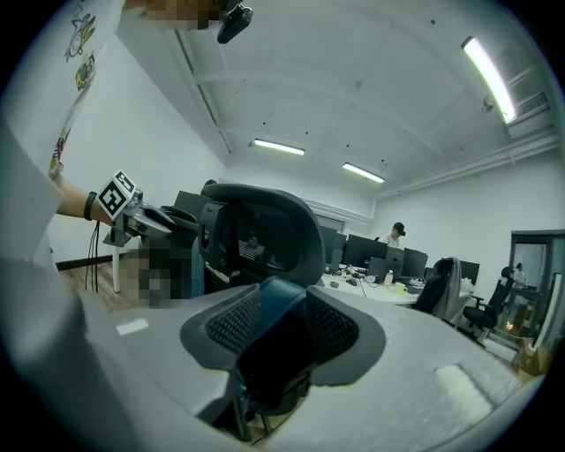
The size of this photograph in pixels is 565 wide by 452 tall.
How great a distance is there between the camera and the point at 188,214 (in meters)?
0.701

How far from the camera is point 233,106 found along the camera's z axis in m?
2.289

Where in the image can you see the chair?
(257, 234)

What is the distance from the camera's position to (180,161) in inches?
83.75

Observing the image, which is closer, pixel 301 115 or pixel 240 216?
pixel 240 216

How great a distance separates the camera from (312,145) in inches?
121.18

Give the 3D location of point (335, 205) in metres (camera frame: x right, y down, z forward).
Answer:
(1.600, -0.543, 3.929)

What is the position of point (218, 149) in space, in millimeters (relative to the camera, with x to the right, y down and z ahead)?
(-1855, -2110, 3342)

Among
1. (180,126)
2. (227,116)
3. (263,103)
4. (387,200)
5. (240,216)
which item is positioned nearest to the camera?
(240,216)

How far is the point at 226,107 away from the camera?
2325 mm

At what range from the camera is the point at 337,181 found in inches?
154.74

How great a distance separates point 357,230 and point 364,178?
173.9 centimetres

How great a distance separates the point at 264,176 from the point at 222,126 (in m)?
1.847

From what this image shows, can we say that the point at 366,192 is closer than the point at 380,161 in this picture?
No

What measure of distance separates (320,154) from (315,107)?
1.418m

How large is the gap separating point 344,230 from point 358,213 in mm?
733

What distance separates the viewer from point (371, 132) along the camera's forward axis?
6.936 feet

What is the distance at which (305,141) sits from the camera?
3037 millimetres
